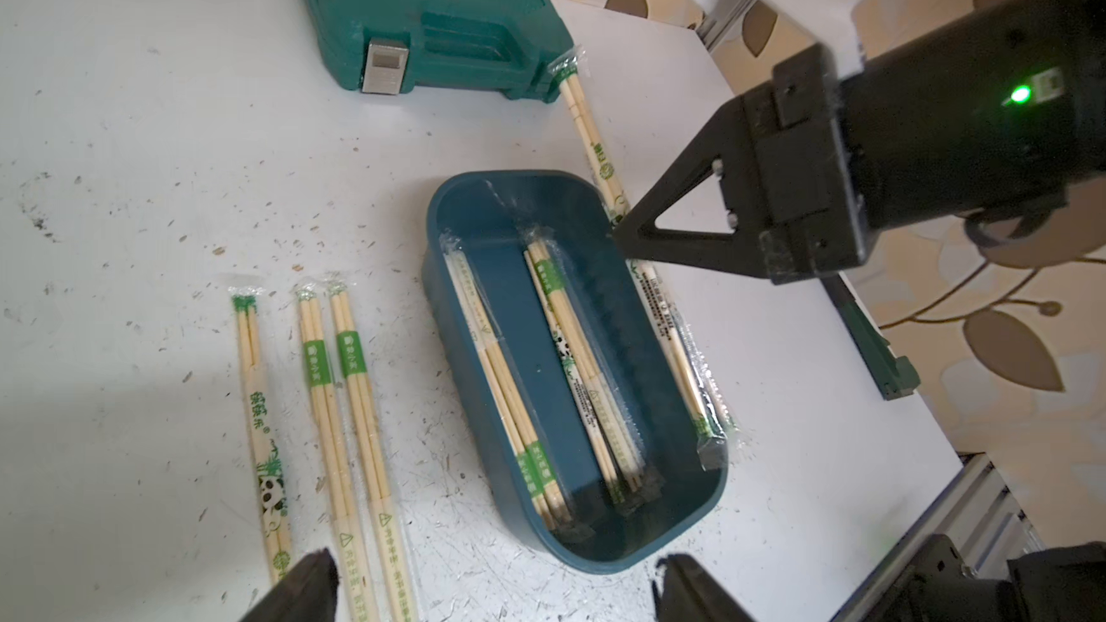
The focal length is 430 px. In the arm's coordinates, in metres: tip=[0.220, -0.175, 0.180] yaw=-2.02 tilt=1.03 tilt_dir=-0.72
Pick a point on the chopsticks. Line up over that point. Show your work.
Chopsticks: pixel (584, 361)
Spot straight below the gripper: (373, 579)
Gap right in the image ≈ 0.139 m
Gap up in the image ≈ 0.142 m
Image right, in the arm's axes = (cos(yaw), sin(yaw)) = (cos(-2.02), sin(-2.02)) = (-0.434, -0.901)
Image up, in the arm's axes = (-sin(yaw), cos(yaw)) = (0.901, -0.434)
Move = gap right * image right + gap up * image up = 0.139 * (-0.434, -0.901) + 0.142 * (0.901, -0.434) = (0.068, -0.187) m
New position = tip + move = (0.220, -0.175) + (0.068, -0.187) = (0.288, -0.362) m
Distance to move = sqrt(0.068^2 + (-0.187)^2) = 0.199 m
Lined up to begin with (within 0.02 m)? 0.199 >= 0.02, so no
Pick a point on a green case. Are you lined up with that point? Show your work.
Green case: pixel (459, 27)
Spot straight below the gripper: (373, 579)
Gap right in the image ≈ 0.010 m
Gap up in the image ≈ 0.414 m
Image right, in the arm's axes = (cos(yaw), sin(yaw)) = (cos(-2.02), sin(-2.02)) = (-0.434, -0.901)
Image up, in the arm's axes = (-sin(yaw), cos(yaw)) = (0.901, -0.434)
Move = gap right * image right + gap up * image up = 0.010 * (-0.434, -0.901) + 0.414 * (0.901, -0.434) = (0.369, -0.189) m
New position = tip + move = (0.220, -0.175) + (0.369, -0.189) = (0.589, -0.364) m
Distance to move = sqrt(0.369^2 + (-0.189)^2) = 0.415 m
Lined up (within 0.02 m)? 0.415 >= 0.02, so no
